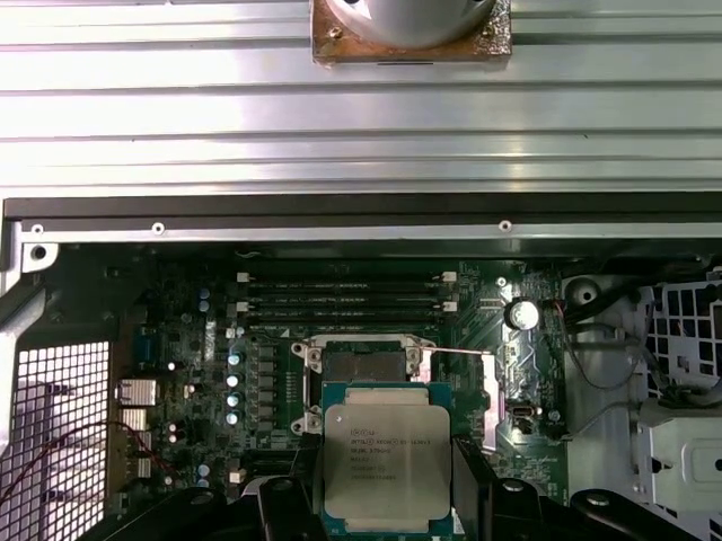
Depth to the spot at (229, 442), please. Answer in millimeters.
316 millimeters
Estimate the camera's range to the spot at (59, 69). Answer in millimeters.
359 millimeters
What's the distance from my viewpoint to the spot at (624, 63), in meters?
0.351 meters
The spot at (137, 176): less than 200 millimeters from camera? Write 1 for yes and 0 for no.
0
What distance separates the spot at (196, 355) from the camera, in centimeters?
32.2 centimeters
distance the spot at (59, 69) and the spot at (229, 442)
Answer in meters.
0.328 meters
